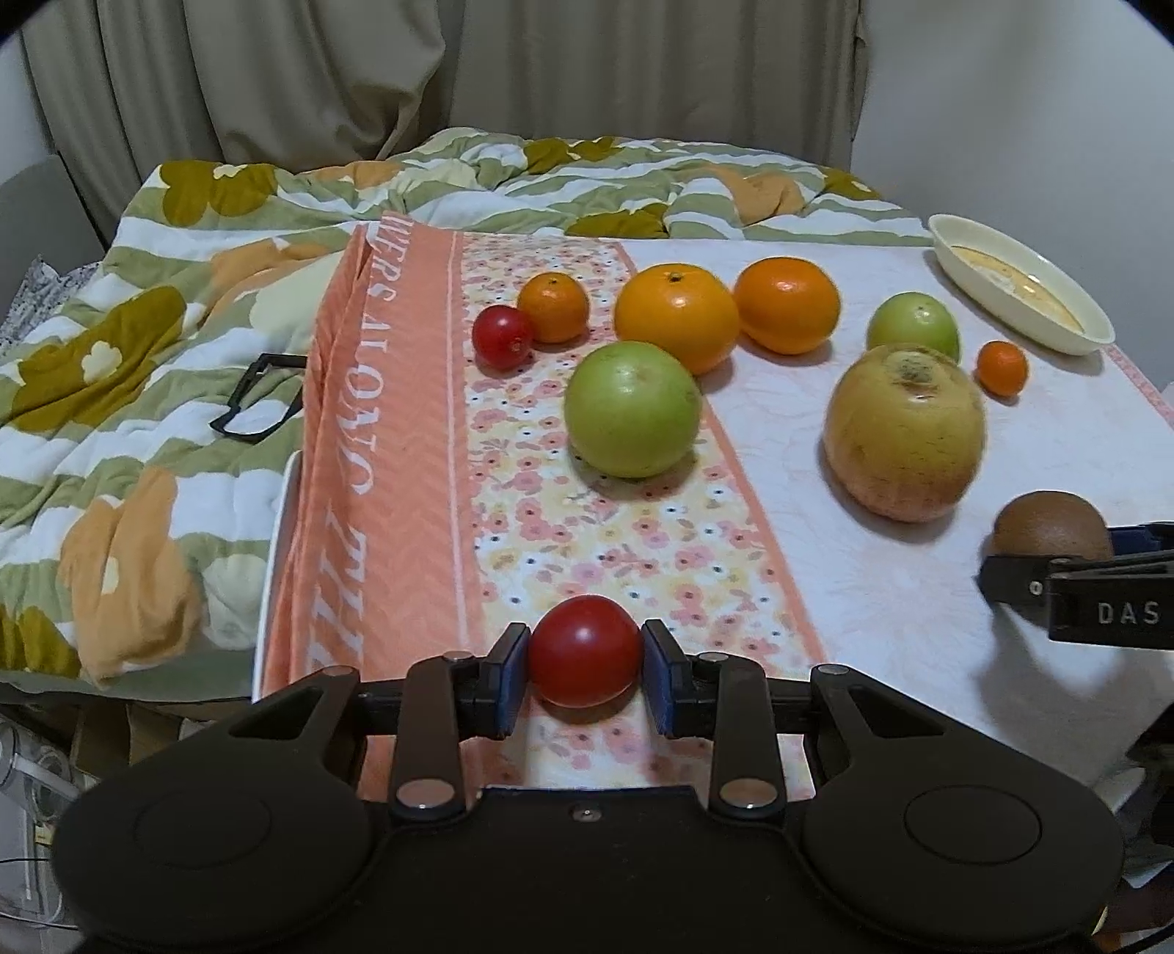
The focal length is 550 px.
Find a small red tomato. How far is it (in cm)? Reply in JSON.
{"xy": [585, 650], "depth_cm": 13.7}
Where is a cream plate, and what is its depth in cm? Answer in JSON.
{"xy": [955, 233], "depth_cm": 38.3}
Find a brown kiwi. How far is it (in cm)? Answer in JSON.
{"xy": [1045, 521], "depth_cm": 16.2}
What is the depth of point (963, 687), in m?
0.158
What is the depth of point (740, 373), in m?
0.260
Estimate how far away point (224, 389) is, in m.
0.541
